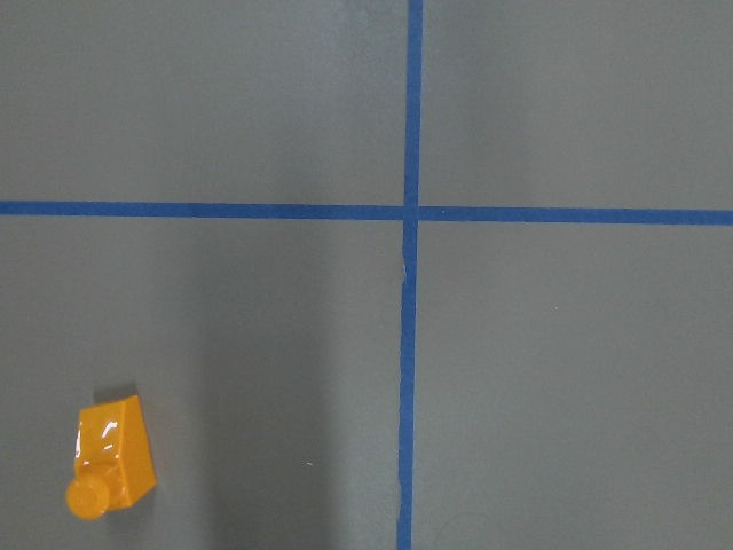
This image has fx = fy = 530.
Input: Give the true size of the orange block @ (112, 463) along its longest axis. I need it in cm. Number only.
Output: 6.7
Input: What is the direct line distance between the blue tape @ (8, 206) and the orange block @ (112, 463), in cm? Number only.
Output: 19.2
